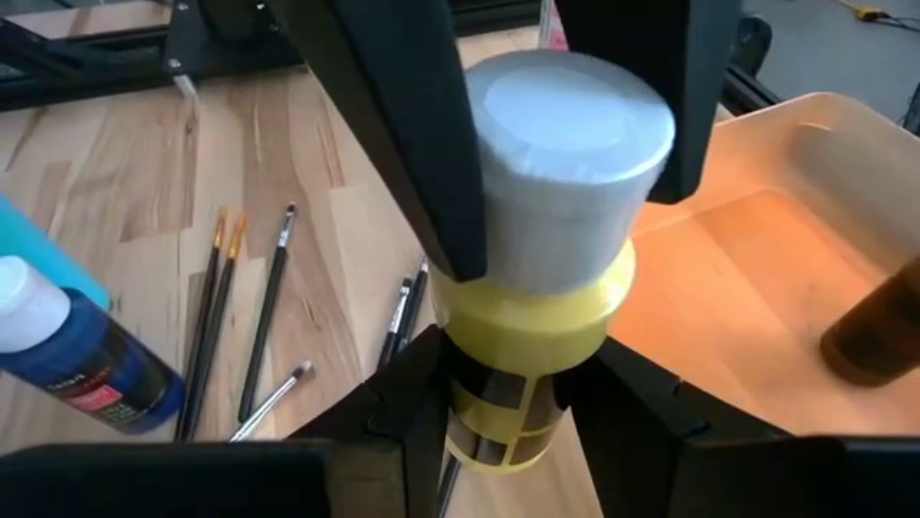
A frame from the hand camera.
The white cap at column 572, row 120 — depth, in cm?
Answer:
5.2cm.
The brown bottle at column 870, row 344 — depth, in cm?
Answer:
21.2cm.
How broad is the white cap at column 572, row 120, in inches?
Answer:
0.8in.
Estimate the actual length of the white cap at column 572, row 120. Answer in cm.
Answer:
3.0cm.
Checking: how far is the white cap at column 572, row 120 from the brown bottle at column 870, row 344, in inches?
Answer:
9.5in.
